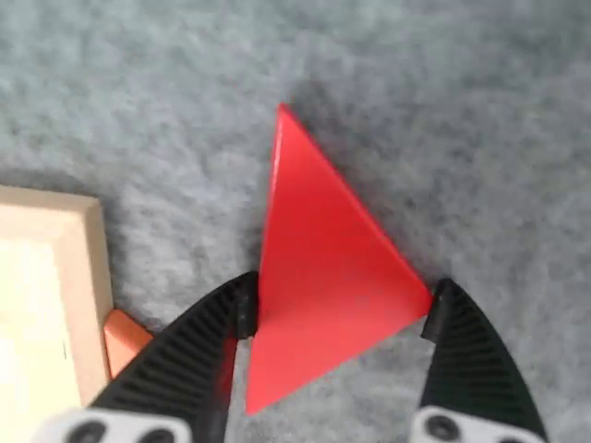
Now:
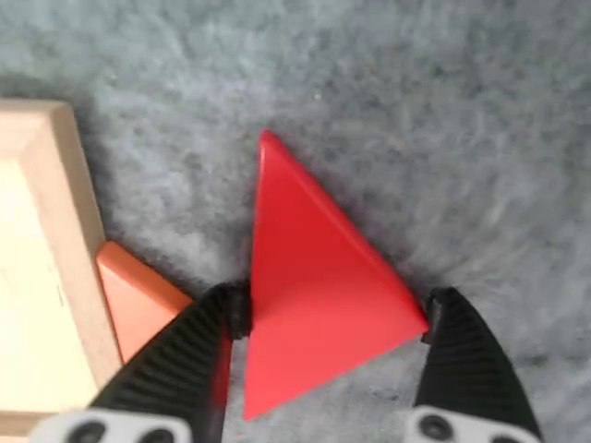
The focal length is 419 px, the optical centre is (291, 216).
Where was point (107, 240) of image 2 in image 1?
[114, 308]
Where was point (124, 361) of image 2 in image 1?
hidden
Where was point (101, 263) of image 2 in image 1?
[107, 329]
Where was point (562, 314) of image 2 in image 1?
hidden
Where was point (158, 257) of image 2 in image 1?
[158, 325]
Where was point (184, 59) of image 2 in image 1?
[200, 175]
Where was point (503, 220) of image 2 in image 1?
hidden
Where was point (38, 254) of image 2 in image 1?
[51, 314]
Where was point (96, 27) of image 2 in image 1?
[131, 145]
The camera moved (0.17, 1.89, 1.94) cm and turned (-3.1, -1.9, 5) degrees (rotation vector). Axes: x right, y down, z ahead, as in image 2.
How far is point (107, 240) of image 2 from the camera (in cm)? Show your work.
In image 1: (114, 308)
Lens distortion: small
Without the rotation = (114, 308) rotated by (3.1, 1.9, -5) degrees = (139, 298)
Shift in y = 298 − 240 = 58 px
Pixels from centre = 298 − 216 = 82 px
Depth = (focal length × move down − pixels from centre × move ahead) / shift = (419 × 1.89 − 82 × 1.94) / 58 = (791.91 − 159.08) / 58 = 632.83 / 58 = 10.9 cm
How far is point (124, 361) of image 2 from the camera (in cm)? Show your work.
In image 1: hidden, so can't triangulate
Depth ≈ 12.4 cm
